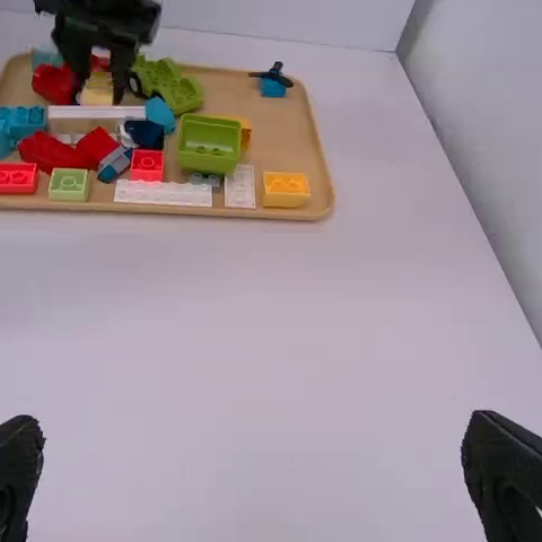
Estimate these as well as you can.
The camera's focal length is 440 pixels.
### Not the length, the width: how wide is the yellow block at (286, 189)?
Around 4.9 centimetres

### Given the green box-shaped block at (69, 185) and the wooden tray, return the one farther from the camera.
The wooden tray

### How far is the yellow block at (286, 189) from me, looking through this camera?
Around 46.3 centimetres

